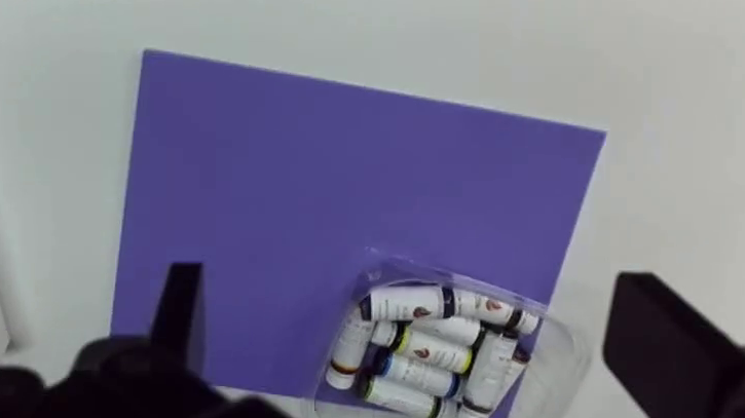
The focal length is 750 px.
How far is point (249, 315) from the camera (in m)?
0.58
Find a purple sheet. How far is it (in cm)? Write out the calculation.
Location: (299, 171)
Endpoints: (125, 206), (555, 283)
Apparent size = √((555 − 125)² + (283 − 206)²) = 437 px
Physical size ≈ 32.5 cm
Distance from the camera = focal length × physical size ÷ apparent size = 750 × 32.5 ÷ 437 = 55.8 cm
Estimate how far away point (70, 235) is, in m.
0.56
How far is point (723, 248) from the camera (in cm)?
55.8
